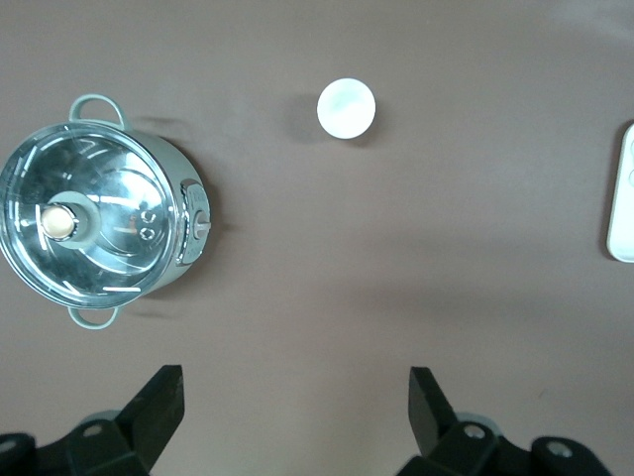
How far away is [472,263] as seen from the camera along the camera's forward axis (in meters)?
0.617

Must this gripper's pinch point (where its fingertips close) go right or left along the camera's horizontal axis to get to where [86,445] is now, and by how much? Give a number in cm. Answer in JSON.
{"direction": "left", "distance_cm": 5.0}

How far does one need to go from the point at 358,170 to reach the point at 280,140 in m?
0.129

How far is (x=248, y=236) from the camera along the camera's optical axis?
0.622 meters

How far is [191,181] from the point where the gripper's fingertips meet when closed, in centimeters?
43.4

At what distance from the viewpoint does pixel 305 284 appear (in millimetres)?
629

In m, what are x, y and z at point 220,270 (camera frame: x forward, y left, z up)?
(0.631, 0.164, -0.046)

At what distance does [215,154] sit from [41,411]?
55.1 cm

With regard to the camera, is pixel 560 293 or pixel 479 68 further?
pixel 560 293

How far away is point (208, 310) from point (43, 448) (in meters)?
0.548

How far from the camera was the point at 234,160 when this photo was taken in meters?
0.606

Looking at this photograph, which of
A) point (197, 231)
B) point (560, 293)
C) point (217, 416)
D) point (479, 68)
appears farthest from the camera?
point (217, 416)

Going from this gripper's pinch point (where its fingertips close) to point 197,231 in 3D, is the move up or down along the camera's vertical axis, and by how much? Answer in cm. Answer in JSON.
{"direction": "up", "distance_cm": 7.7}

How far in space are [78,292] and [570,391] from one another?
78.7 centimetres

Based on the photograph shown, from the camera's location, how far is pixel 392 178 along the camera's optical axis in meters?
0.603

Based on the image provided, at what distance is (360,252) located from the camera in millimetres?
620

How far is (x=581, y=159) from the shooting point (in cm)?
59.0

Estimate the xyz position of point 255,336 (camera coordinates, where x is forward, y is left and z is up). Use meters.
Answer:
(0.644, 0.109, -0.158)

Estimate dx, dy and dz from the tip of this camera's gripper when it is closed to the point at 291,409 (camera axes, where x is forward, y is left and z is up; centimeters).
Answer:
(49.6, 3.9, -22.5)

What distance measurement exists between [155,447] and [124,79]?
61.9cm

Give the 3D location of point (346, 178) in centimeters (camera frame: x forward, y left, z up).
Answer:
(60.5, -4.1, 9.9)

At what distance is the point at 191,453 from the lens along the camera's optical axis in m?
0.678

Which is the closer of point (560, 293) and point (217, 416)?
point (560, 293)

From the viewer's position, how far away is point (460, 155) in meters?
0.595

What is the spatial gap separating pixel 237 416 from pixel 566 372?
56.4 cm

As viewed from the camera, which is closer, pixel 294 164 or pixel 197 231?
pixel 197 231

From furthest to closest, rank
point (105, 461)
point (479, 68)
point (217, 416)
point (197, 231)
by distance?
point (217, 416)
point (479, 68)
point (197, 231)
point (105, 461)
